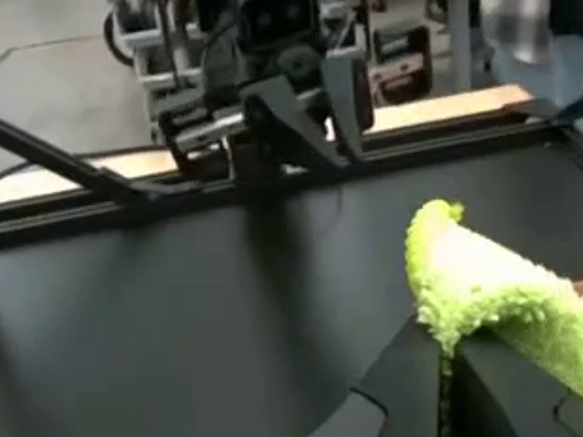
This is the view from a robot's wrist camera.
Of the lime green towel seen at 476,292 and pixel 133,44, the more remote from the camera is pixel 133,44.
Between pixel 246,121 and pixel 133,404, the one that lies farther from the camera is pixel 133,404.
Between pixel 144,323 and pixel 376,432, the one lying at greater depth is pixel 144,323.
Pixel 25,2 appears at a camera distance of 512.5 cm.
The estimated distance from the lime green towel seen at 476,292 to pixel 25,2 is 569.1 cm.
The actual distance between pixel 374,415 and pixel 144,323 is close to 50.7 cm.
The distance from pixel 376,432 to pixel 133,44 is 221.1 cm.
